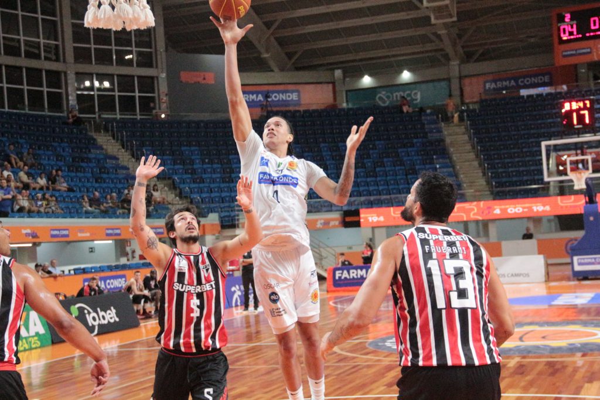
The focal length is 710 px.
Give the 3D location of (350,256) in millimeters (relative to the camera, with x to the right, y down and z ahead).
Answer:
(1869, 2074, 26094)

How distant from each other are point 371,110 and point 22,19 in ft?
48.1

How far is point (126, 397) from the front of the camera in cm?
724

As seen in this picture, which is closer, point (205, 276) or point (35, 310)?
point (35, 310)

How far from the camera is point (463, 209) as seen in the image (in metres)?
23.6

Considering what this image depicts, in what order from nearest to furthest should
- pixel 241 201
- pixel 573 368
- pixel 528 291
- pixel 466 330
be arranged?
1. pixel 466 330
2. pixel 241 201
3. pixel 573 368
4. pixel 528 291

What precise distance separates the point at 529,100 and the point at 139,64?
52.9ft

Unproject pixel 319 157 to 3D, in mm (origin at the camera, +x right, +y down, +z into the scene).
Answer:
(781, -1703, 28172)

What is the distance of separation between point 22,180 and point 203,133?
10.0 metres

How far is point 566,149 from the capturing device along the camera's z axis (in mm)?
20172

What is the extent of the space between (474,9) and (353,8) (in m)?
5.18

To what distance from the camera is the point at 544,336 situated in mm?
9664

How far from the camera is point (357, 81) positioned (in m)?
35.1

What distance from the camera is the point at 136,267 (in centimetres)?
2000

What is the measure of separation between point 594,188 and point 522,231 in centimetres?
723

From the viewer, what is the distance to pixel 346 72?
35844 mm

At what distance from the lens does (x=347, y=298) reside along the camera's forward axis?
18578 mm

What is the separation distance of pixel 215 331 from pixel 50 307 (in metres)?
1.25

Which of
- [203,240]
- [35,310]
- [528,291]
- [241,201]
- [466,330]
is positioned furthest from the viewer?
[203,240]

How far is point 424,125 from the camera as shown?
30.2m

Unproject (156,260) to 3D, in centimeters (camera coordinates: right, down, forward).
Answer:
(-88, 37, 433)

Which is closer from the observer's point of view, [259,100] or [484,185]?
[484,185]

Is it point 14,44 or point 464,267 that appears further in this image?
point 14,44
